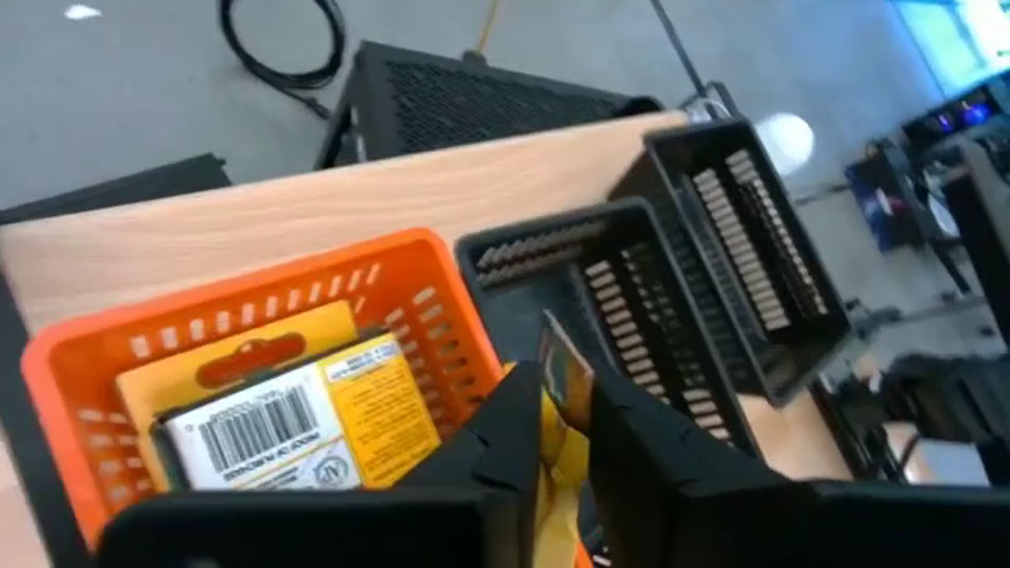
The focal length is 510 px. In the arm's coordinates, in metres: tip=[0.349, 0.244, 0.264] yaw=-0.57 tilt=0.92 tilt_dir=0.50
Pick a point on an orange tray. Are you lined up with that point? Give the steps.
Orange tray: at (97, 355)
Spot straight below the gripper: (416, 428)
Error right in the picture ~ -0.090 m
Error up in the picture ~ 0.010 m
Picture right, in the arm's axes = (cos(yaw), sin(yaw)) = (cos(-0.57), sin(-0.57)) = (0.842, -0.540)
Picture up, in the arm's axes = (-sin(yaw), cos(yaw)) = (0.540, 0.842)
Move = error right * picture right + error up * picture up = -0.090 * (0.842, -0.540) + 0.010 * (0.540, 0.842) = (-0.070, 0.057) m
Goal = tip + move = (0.349, 0.244) + (-0.070, 0.057) = (0.279, 0.301) m
Length of the move = sqrt((-0.070)**2 + 0.057**2) = 0.090 m
Lined up (within 0.02 m)? 0.090 >= 0.02, so no
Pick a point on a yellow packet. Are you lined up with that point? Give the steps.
Yellow packet: at (556, 414)
Spot straight below the gripper: (416, 428)
Error right in the picture ~ -0.003 m
Error up in the picture ~ -0.008 m (measured in the arm's xy plane; from this camera angle, the point appears above the landing spot)
Picture right, in the arm's axes = (cos(yaw), sin(yaw)) = (cos(-0.57), sin(-0.57)) = (0.842, -0.540)
Picture up, in the arm's axes = (-sin(yaw), cos(yaw)) = (0.540, 0.842)
Move = error right * picture right + error up * picture up = -0.003 * (0.842, -0.540) + (-0.008) * (0.540, 0.842) = (-0.007, -0.005) m
Goal = tip + move = (0.349, 0.244) + (-0.007, -0.005) = (0.342, 0.239) m
Length of the move = sqrt((-0.007)**2 + (-0.005)**2) = 0.009 m
Lined up (within 0.02 m)? 0.009 < 0.02, so yes
